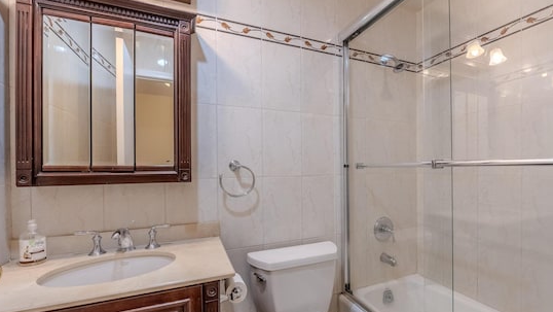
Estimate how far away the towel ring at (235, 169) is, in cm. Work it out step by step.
Opposite edges: (218, 178), (256, 179)
Actual span ≈ 20.2 cm
Span in the image = √((256 - 218)² + (179 - 178)²) = 38 px
Focal length ≈ 270 px
Distance from the camera = focal length × actual span / span in the image = 270 × 20.2 / 38 = 143.5 cm
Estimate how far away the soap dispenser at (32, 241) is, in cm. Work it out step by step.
Opposite edges: (32, 219), (32, 263)
Actual span ≈ 16.4 cm
Span in the image = 263 - 219 = 44 px
Distance from the camera = focal length × actual span / span in the image = 270 × 16.4 / 44 = 100.6 cm
